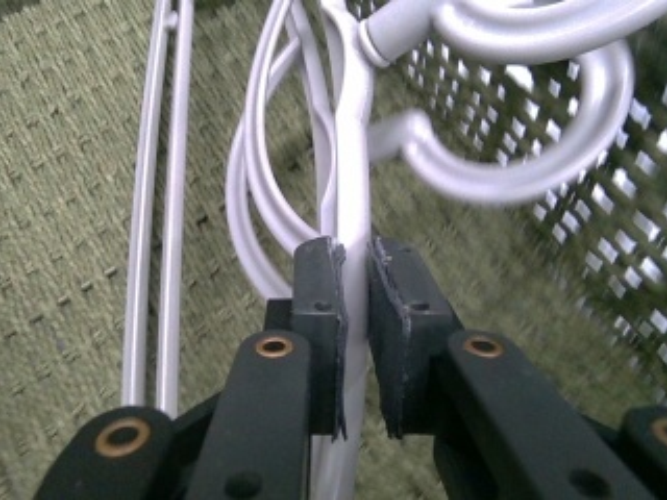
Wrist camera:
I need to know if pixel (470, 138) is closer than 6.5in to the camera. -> No
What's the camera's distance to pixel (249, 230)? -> Approx. 16.7cm
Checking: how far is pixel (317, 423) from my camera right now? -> Approx. 8.0cm
